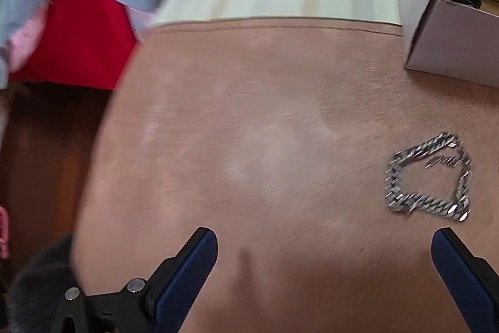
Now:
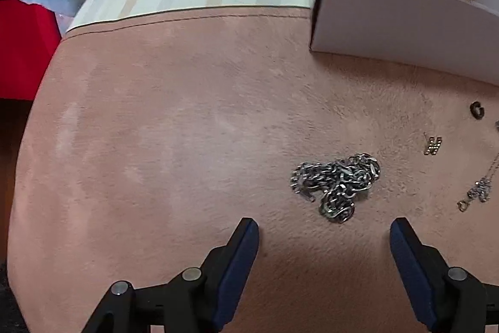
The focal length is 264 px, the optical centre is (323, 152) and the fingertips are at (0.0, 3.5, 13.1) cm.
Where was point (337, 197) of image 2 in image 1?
[426, 204]
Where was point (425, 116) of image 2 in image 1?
out of view
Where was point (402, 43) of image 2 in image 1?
[487, 68]
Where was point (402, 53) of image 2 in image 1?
[484, 76]
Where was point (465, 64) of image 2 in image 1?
out of view
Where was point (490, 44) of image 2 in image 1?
out of view
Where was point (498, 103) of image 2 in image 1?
out of view
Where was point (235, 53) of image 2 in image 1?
[337, 65]
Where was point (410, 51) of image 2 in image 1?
[492, 75]
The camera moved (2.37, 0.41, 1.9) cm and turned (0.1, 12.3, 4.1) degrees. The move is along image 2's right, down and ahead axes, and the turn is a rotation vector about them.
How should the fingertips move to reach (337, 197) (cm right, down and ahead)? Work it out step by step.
In image 1: (426, 204)
Lens distortion: too large to triangulate
Estimated depth ~ 13.7 cm
Right of the camera = (x - centre x) * depth / focal length = (337 - 323) * 13.7 / 264 = 0.7 cm
Down from the camera = (y - centre y) * depth / focal length = (197 - 152) * 13.7 / 264 = 2.3 cm
Offset = (right, down, depth) - fingertips = (0.7, 2.3, 13.7) - (0.0, 3.5, 13.1) = (0.7, -1.2, 0.6) cm
Would closing now pinch that exact spot? maybe
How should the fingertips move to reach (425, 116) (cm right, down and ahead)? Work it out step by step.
In image 1: out of view, so can't triangulate
Estimated depth ~ 16.4 cm
Right of the camera ~ 6.8 cm
Down from the camera ~ -2.4 cm
Offset = (right, down, depth) - fingertips = (6.8, -2.4, 16.4) - (0.0, 3.5, 13.1) = (6.8, -5.9, 3.3) cm
Would closing now pinch that exact spot? no
